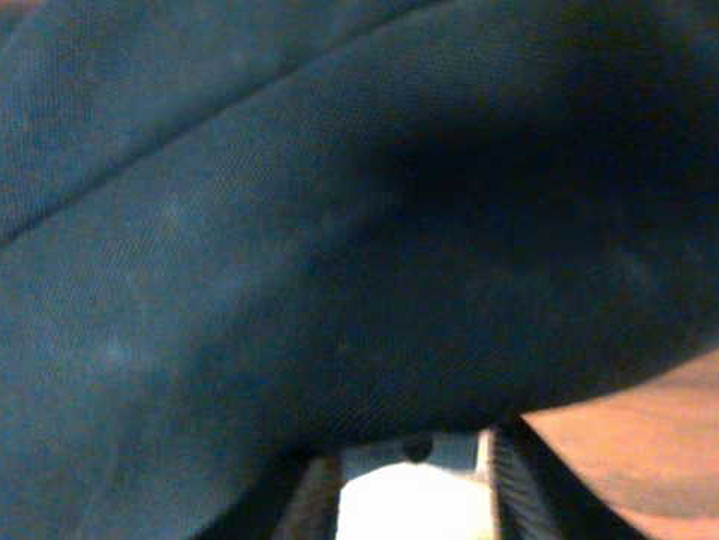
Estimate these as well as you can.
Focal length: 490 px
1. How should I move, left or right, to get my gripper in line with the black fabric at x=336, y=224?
left
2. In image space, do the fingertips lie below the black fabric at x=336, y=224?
yes
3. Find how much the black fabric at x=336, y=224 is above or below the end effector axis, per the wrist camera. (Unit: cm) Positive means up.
3.5
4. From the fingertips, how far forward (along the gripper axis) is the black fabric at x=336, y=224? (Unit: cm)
3.1
